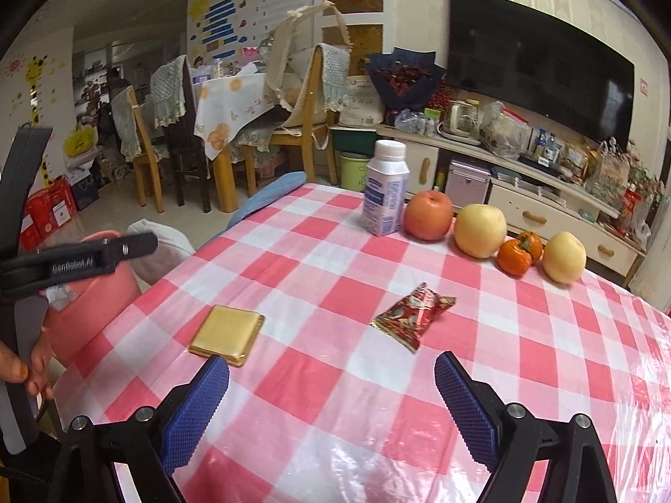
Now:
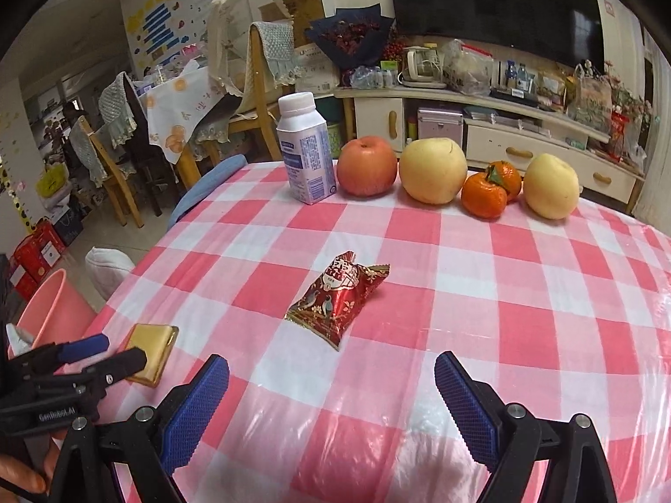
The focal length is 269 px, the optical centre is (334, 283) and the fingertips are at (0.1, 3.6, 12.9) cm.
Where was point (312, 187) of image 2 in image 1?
[384, 223]
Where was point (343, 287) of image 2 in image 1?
[425, 308]
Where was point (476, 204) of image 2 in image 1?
[508, 264]
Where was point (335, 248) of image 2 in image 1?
[405, 278]
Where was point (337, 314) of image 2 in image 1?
[420, 326]
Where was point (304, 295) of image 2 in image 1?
[389, 309]
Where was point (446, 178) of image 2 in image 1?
[492, 240]
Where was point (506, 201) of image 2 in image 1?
[529, 264]
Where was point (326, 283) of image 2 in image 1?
[412, 302]
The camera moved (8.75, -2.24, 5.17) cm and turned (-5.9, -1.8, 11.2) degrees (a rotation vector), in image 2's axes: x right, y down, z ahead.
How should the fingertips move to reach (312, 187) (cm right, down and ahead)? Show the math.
In image 1: (384, 223)
Lens distortion: small
Without the rotation = (384, 223) rotated by (5.9, 1.8, -11.2) degrees = (379, 183)
Disparity in x = 379 - 312 = 67 px
Pixels from centre = 379 - 334 = 45 px
Depth = (focal length * move right - pixels from centre * move ahead) / disparity = (269 * 8.75 - 45 * 5.17) / 67 = (2353.75 - 232.65) / 67 = 2121.1 / 67 = 31.7 cm
Right of the camera ~ -2.6 cm
Down from the camera ~ -11.7 cm
Offset = (right, down, depth) - fingertips = (-2.6, -11.7, 31.7) - (0.1, 3.6, 12.9) = (-2.7, -15.3, 18.8) cm
Is that point where the fingertips would close? no
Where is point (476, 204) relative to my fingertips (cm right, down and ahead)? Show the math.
In image 1: (508, 264)
Lens distortion: too large to triangulate
Estimated depth ~ 25.3 cm
Right of the camera ~ 15.4 cm
Down from the camera ~ -8.5 cm
Offset = (right, down, depth) - fingertips = (15.4, -8.5, 25.3) - (0.1, 3.6, 12.9) = (15.3, -12.1, 12.4) cm
Is that point where the fingertips would close? no
